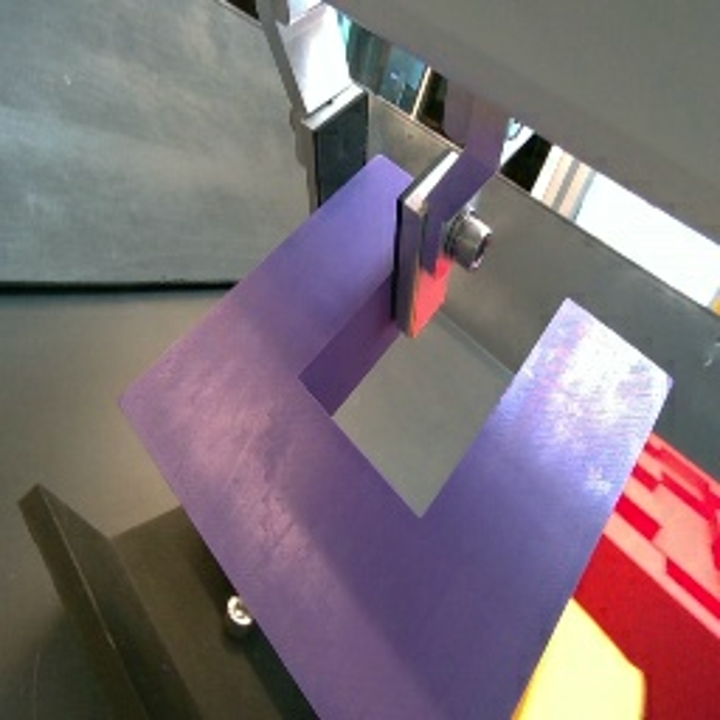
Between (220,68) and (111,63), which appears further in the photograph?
(220,68)

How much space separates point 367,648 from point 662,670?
0.214 meters

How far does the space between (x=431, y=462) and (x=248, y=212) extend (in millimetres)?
225

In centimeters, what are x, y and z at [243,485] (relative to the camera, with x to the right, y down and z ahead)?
(-2.4, 2.1, 9.7)

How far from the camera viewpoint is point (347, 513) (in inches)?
3.70

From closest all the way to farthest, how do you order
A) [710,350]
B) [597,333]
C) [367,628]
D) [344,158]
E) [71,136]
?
[367,628]
[597,333]
[344,158]
[71,136]
[710,350]

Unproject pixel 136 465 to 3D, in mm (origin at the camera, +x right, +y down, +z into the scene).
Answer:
(-99, 36, 199)

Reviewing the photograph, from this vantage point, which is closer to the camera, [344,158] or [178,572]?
[344,158]

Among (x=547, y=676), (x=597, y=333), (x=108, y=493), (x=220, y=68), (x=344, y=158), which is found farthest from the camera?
(x=220, y=68)

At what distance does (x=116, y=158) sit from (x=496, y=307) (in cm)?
42.7

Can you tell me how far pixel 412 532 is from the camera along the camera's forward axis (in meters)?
0.092

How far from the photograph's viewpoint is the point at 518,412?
10.4 centimetres

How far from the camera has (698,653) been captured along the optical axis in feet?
0.677

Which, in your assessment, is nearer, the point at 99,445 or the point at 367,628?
the point at 367,628

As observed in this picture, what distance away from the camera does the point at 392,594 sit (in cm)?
8.6

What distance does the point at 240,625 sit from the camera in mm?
153

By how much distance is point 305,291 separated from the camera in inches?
4.76

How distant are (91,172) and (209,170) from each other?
97 millimetres

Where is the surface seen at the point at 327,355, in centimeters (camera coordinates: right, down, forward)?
(-0.6, -0.1, 11.6)

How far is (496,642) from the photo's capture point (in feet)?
0.270

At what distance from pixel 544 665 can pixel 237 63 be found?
424 mm

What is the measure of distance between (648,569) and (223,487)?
0.220 m

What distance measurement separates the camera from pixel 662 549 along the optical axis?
0.264 m
